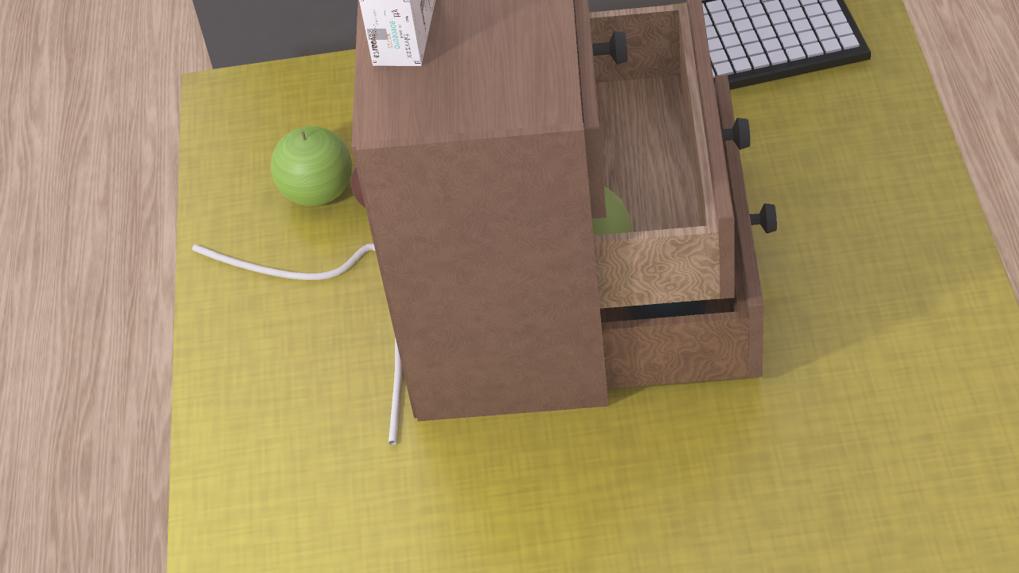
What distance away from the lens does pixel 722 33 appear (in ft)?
6.050

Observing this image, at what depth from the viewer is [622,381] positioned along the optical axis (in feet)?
5.131

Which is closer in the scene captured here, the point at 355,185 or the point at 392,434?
the point at 392,434

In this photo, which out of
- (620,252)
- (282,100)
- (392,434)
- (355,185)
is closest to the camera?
(620,252)

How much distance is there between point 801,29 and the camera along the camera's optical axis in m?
1.837

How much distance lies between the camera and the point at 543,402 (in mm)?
1561

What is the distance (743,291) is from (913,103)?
0.375 meters

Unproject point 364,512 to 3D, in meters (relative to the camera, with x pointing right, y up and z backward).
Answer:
(-0.124, -0.193, -1.520)

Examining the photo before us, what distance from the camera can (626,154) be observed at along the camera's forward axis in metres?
1.597

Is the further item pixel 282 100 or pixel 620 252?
pixel 282 100

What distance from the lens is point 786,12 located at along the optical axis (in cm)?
186.1

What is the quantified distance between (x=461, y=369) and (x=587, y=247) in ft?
0.606

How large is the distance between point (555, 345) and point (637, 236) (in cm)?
13.5

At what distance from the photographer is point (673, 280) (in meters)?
1.462

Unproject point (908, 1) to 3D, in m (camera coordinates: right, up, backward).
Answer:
(0.670, 0.478, -2.981)

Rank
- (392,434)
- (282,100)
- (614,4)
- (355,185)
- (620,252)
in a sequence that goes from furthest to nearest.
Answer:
(614,4) → (282,100) → (355,185) → (392,434) → (620,252)

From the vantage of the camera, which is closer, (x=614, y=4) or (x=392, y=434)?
(x=392, y=434)

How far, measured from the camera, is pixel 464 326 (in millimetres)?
1479

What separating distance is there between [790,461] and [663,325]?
0.521ft

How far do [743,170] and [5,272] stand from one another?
1.456 meters

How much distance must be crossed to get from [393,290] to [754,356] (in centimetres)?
32.6

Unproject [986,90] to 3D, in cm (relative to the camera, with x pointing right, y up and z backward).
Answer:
(76.0, 31.2, -282.8)

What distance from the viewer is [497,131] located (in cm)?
131.7
